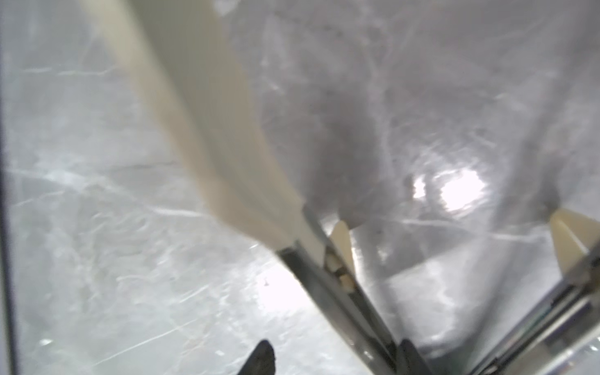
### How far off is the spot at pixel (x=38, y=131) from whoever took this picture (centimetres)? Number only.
11.9

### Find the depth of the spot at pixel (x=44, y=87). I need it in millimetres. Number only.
112

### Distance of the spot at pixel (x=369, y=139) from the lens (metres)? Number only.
0.095

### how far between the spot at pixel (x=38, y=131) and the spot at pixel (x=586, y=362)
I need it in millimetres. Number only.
247

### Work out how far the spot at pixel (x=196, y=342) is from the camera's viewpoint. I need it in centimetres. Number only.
14.6

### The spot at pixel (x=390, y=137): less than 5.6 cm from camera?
nope

